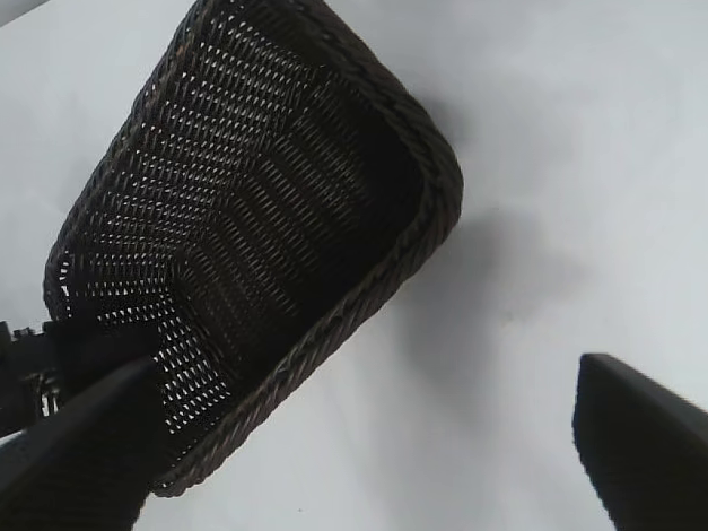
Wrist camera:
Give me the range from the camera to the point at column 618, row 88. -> 31.2 centimeters.
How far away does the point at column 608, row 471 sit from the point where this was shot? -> 11.0 centimeters.
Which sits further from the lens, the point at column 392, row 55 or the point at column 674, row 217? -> The point at column 392, row 55.
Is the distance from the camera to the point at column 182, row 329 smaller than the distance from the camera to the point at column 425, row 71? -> No.
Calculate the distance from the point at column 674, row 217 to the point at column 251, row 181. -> 26.7 centimeters.
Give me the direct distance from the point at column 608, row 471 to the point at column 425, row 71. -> 30.6 centimeters.
